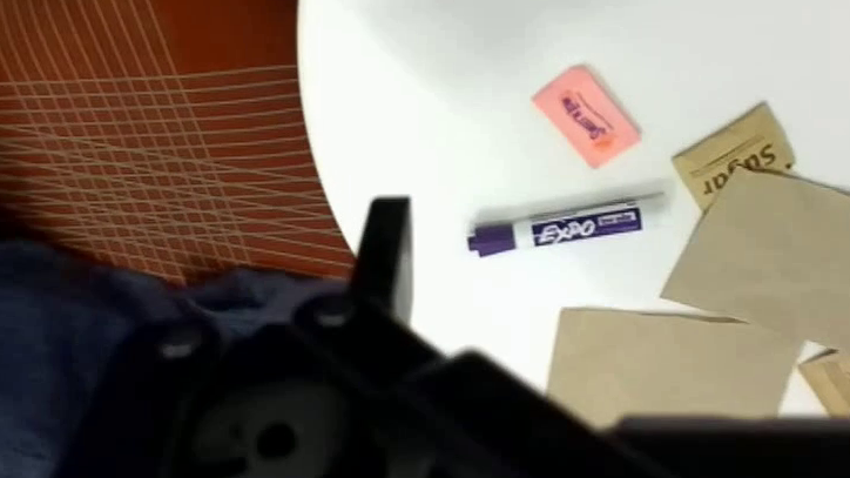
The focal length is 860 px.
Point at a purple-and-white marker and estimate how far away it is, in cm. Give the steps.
Position in the image: (616, 217)
Endpoints: (467, 243), (658, 210)
Apparent span = sqrt((658 - 467)^2 + (243 - 210)^2) = 194 px
Physical span: about 11.8 cm
Distance = focal length * physical span / apparent span = 860 * 11.8 / 194 = 52.3 cm
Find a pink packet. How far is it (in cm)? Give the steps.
Position in the image: (574, 102)
Endpoints: (565, 135), (609, 99)
Apparent span = sqrt((609 - 565)^2 + (135 - 99)^2) = 57 px
Physical span: about 3.3 cm
Distance = focal length * physical span / apparent span = 860 * 3.3 / 57 = 49.8 cm
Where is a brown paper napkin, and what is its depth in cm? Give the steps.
Position in the image: (642, 364)
Endpoints: (552, 364), (786, 382)
Apparent span = sqrt((786 - 552)^2 + (382 - 364)^2) = 235 px
Physical span: about 16.4 cm
Distance = focal length * physical span / apparent span = 860 * 16.4 / 235 = 60.0 cm
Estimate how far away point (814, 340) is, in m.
0.578
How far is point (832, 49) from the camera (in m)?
0.485
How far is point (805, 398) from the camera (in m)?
0.603
